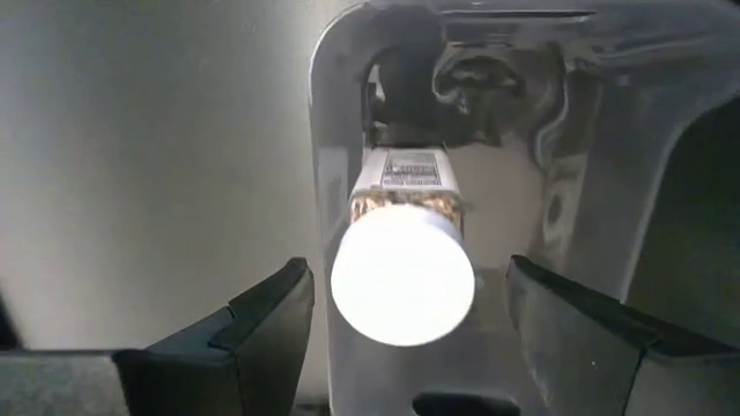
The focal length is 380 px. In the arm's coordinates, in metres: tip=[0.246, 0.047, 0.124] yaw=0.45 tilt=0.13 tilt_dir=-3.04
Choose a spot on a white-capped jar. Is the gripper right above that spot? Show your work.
White-capped jar: at (402, 274)
Where the gripper would land: (408, 267)
Offset right in the picture ≈ -0.002 m
Offset up in the picture ≈ -0.002 m
Picture right, in the arm's axes = (cos(yaw), sin(yaw)) = (cos(0.45), sin(0.45)) = (0.900, 0.435)
Picture up, in the arm's axes = (-sin(yaw), cos(yaw)) = (-0.435, 0.900)
Move = offset right × picture right + offset up × picture up = -0.002 × (0.900, 0.435) + (-0.002) × (-0.435, 0.900) = (-0.001, -0.003) m
Goal = tip + move = (0.246, 0.047) + (-0.001, -0.003) = (0.245, 0.044) m
Length of the move = √((-0.001)² + (-0.003)²) = 0.003 m
Lined up (within 0.02 m)? 0.003 < 0.02, so yes
